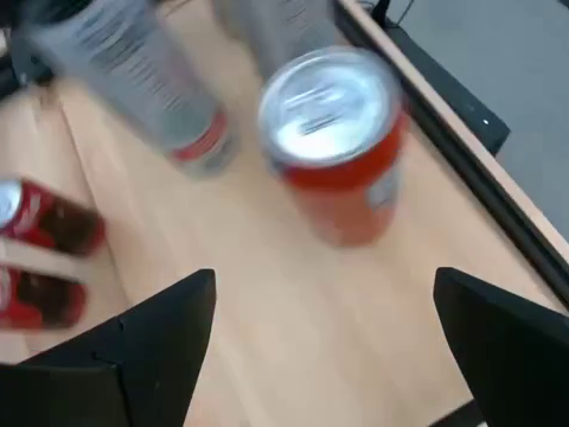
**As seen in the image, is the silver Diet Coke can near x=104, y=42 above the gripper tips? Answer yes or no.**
yes

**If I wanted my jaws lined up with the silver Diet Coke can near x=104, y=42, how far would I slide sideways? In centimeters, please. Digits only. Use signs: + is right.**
-9.5

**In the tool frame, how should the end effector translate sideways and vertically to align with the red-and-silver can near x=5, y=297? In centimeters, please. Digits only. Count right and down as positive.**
(-27.6, 13.9)

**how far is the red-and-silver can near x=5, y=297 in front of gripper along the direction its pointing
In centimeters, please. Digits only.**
20.7

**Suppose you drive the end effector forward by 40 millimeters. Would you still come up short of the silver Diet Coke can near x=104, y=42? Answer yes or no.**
yes

